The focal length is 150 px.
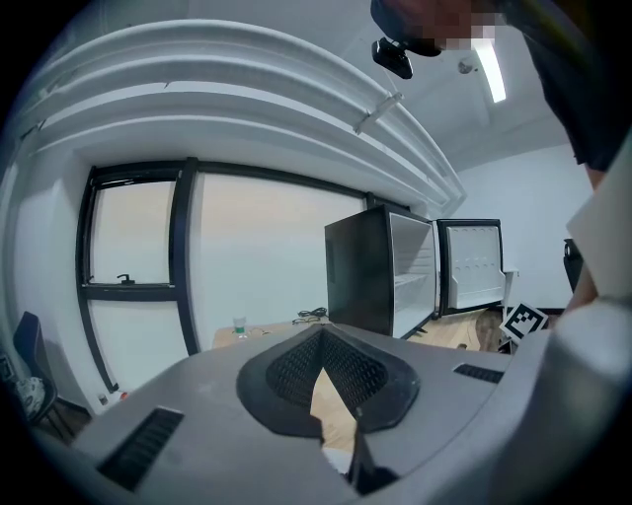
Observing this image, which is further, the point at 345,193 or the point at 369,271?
the point at 345,193

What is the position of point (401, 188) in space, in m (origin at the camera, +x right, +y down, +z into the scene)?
(0.943, -0.724, 1.509)

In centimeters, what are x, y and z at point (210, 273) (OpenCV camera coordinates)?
(-70.7, 14.3, 85.0)

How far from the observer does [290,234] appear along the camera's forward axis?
1141mm

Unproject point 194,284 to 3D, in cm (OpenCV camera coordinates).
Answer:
(-80.7, 21.1, 79.2)

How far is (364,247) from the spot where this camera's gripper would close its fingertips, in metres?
0.41

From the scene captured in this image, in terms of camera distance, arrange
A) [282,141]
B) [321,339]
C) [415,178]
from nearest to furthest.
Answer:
[321,339], [282,141], [415,178]

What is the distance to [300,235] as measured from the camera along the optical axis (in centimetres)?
118.1

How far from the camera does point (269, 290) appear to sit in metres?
1.02

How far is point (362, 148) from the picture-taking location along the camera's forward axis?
3.726ft

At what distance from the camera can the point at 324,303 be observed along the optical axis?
1224 millimetres

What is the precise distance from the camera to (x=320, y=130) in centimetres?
93.7

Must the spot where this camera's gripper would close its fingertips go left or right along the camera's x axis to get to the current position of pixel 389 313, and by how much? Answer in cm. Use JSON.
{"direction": "right", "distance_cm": 20.3}

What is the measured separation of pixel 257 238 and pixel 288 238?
23.8 cm

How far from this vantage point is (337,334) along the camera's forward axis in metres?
0.09

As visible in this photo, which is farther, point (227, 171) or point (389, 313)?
point (227, 171)

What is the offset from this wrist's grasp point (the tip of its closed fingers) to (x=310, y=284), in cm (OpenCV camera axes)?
(-7.4, 20.8, 106.8)

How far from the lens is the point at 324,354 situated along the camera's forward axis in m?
0.10

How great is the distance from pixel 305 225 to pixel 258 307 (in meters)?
0.73

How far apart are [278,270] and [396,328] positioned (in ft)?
2.75

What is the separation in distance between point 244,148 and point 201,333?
4.117 feet

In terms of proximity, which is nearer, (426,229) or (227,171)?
(426,229)

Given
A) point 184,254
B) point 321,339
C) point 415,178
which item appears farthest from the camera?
point 415,178

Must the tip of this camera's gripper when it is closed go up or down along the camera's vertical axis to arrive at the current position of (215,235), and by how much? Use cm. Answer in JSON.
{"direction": "up", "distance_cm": 16.6}

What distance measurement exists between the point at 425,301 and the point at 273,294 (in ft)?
3.11

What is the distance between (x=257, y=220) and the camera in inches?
40.39

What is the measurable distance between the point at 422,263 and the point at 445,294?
0.19m
